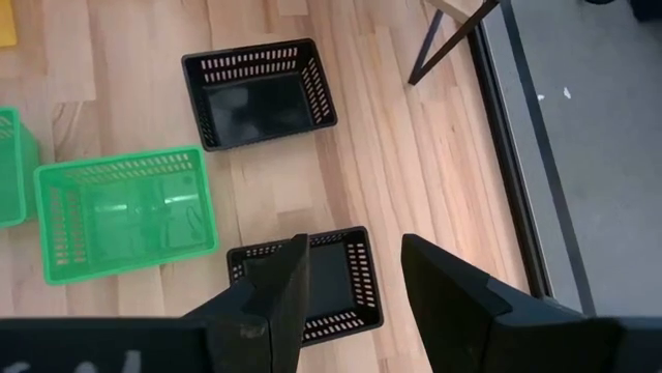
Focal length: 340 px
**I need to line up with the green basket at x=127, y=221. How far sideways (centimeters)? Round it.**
Best guess: 23 centimeters left.

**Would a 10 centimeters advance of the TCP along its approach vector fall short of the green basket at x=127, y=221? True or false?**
true

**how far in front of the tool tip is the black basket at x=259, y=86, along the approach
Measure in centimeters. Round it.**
Still 36 centimeters.

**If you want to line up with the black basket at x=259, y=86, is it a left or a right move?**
left

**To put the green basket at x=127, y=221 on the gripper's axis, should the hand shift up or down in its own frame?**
You'd move down.

